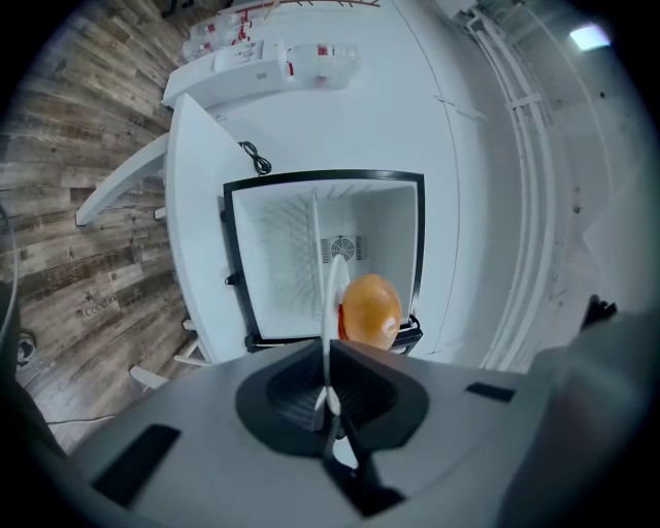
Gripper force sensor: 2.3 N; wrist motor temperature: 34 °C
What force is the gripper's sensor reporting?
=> The gripper force sensor is reporting 2.3 N.
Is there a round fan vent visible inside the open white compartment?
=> Yes, there is.
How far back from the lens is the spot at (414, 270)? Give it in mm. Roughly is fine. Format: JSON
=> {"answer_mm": 373}
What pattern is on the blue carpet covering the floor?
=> The floor isn't blue carpet; it has brown wood-look planks.
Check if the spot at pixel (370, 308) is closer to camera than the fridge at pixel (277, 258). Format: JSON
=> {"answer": true}
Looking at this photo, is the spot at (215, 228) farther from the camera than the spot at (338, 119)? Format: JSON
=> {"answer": false}
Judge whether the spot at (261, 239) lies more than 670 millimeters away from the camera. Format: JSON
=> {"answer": false}
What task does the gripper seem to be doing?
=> Moving a round orange item into or out of a small fridge
